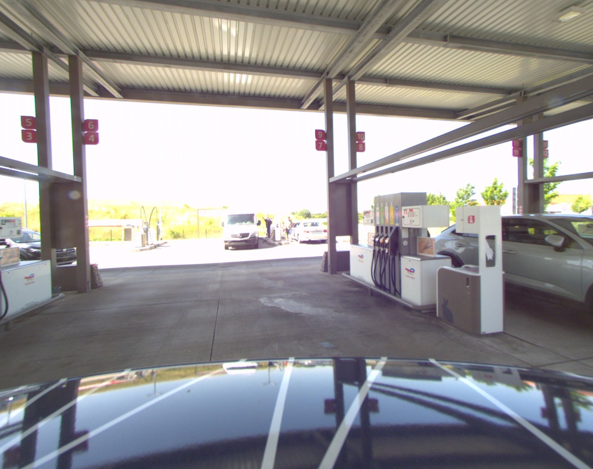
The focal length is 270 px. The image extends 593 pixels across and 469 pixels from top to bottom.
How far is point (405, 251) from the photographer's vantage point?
4.80 m

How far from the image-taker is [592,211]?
24.8ft

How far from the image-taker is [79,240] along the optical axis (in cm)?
626

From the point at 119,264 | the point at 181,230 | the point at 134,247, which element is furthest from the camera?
the point at 181,230

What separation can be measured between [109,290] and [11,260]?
8.61 feet

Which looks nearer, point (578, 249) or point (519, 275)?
point (578, 249)

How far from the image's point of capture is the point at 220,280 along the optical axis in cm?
809

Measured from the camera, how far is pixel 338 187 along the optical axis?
7.67 meters

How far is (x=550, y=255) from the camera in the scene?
3880 millimetres

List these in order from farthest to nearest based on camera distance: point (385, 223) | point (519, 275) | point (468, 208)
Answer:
point (468, 208), point (385, 223), point (519, 275)

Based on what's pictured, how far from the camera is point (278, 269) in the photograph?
9.70 metres

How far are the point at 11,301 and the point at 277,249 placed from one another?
11.9 metres

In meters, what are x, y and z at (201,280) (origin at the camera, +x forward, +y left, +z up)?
(8.36, 2.91, -1.38)

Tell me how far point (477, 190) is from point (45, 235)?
4044 centimetres

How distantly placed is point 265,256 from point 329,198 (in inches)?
251

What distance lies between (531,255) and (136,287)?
8728mm

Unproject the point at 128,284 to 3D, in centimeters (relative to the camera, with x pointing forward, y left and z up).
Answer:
(803, 494, -144)

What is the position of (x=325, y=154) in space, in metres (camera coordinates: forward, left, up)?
(7.60, -0.82, 2.24)

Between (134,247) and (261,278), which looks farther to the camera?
(134,247)

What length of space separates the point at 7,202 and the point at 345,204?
64460 mm

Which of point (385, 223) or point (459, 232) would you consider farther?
point (385, 223)

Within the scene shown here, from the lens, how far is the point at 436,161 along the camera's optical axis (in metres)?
4.47

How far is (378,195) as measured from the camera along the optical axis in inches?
1466
